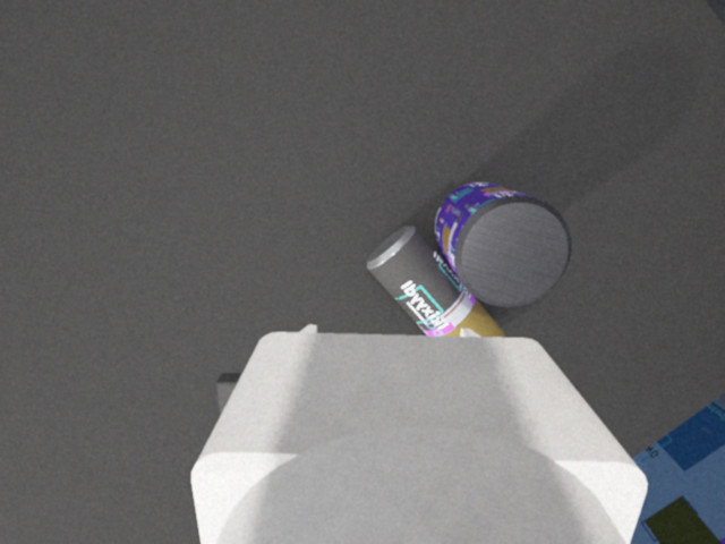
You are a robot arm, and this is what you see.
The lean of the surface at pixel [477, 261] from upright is 90°.
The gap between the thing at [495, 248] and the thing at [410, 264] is 0.4 cm.
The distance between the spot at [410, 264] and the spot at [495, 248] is 8.0 cm.
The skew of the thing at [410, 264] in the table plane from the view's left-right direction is 49°.
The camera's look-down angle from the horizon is 73°.
